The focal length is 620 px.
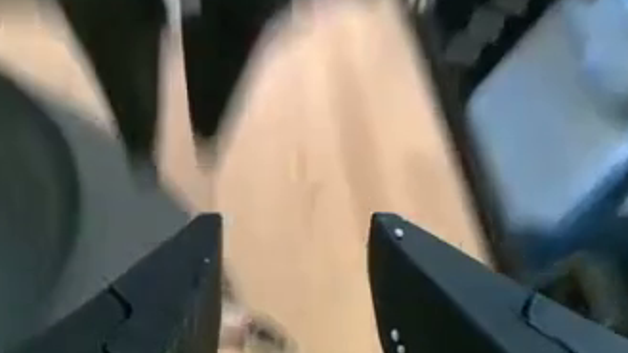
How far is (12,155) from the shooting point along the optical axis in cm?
30.3

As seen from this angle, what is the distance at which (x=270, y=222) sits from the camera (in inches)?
14.85

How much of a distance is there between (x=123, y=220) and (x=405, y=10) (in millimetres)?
395

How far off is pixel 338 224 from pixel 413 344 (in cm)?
32.1

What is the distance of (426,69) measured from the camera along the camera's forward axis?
569 mm

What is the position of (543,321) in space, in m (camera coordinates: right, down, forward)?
(0.025, 0.016, 0.073)

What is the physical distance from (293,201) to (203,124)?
122 mm

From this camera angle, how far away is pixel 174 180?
36.0cm

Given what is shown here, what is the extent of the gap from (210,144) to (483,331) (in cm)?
23.5

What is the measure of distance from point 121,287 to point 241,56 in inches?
7.95

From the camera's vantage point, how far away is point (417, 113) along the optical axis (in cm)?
52.1

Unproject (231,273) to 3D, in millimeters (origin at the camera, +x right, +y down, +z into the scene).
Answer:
(-46, 53, 342)

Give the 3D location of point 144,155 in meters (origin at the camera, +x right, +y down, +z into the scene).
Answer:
(-0.070, -0.009, 0.247)

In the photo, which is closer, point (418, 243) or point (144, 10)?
point (418, 243)

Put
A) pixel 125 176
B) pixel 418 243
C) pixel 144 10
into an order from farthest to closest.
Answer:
1. pixel 125 176
2. pixel 144 10
3. pixel 418 243

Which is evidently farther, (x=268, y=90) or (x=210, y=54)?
(x=268, y=90)

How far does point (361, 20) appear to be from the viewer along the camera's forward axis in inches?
22.44

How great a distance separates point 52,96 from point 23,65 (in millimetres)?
28

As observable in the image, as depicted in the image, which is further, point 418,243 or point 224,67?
point 224,67

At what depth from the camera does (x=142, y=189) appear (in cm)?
34.4

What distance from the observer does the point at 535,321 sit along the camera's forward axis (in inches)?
2.87

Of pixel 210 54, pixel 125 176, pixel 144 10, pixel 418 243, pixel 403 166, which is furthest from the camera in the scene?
pixel 403 166

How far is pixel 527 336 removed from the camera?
0.226 feet
